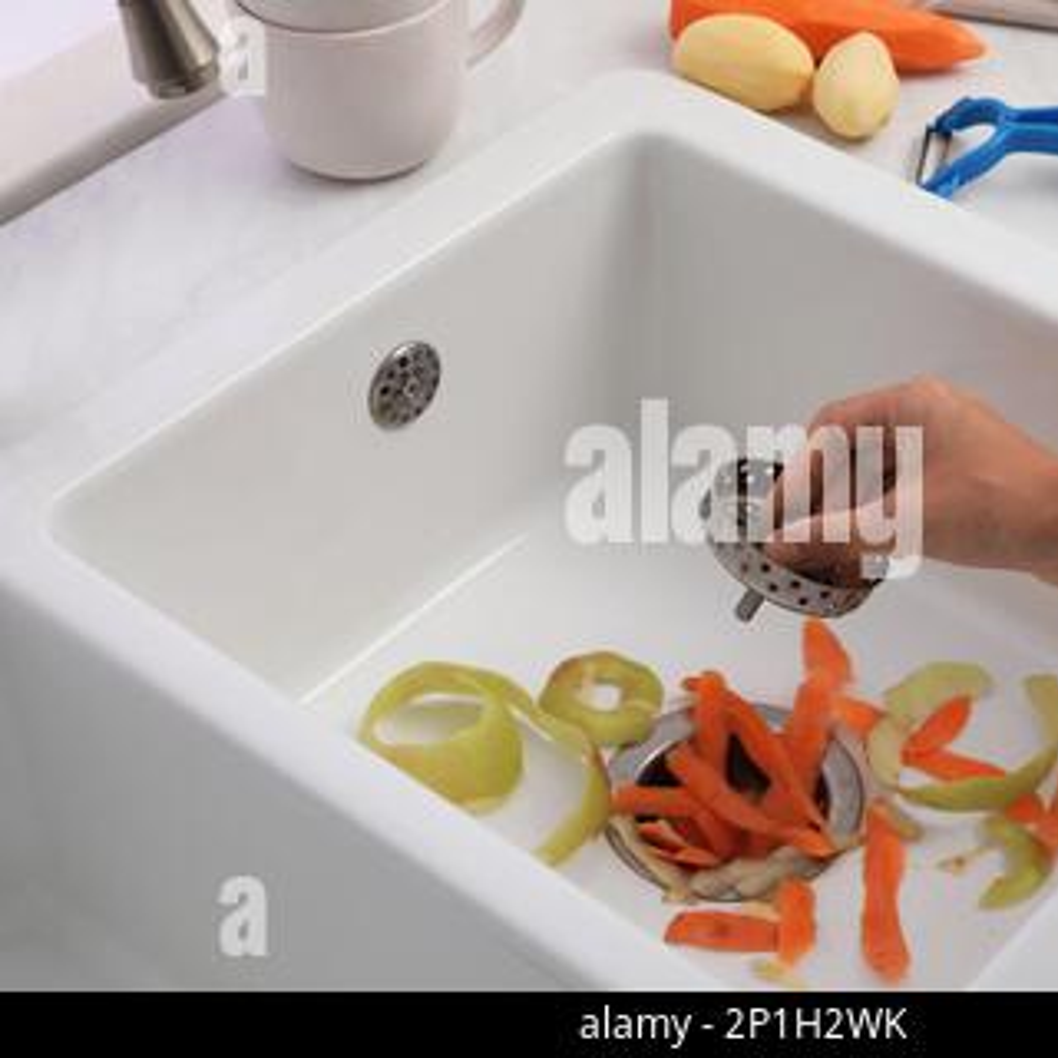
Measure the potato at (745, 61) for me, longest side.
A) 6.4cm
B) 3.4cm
A
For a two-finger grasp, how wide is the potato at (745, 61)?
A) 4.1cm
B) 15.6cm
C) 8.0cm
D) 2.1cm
A
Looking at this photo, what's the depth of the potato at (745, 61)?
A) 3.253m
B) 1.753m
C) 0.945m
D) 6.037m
B
